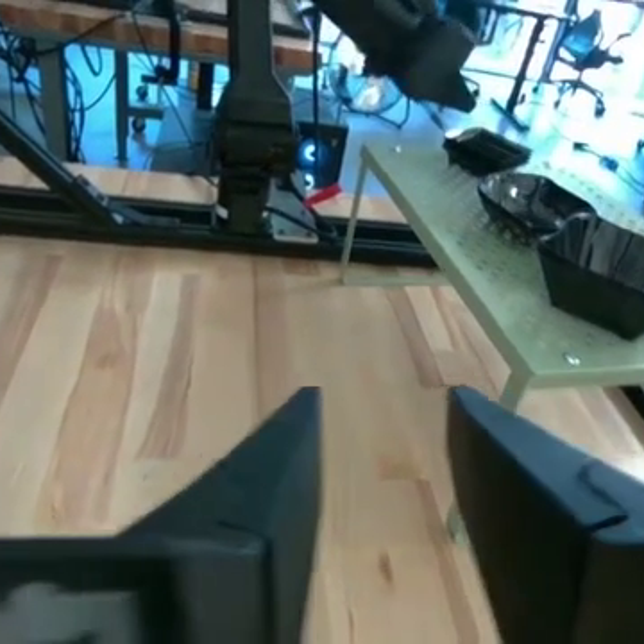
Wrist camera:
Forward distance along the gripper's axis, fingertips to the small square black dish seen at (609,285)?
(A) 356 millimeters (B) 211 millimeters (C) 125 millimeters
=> (B) 211 millimeters
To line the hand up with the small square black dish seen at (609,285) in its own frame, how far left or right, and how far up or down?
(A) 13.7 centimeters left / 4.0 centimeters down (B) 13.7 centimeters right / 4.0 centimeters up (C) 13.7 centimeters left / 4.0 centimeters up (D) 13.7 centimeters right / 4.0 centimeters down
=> (D) 13.7 centimeters right / 4.0 centimeters down
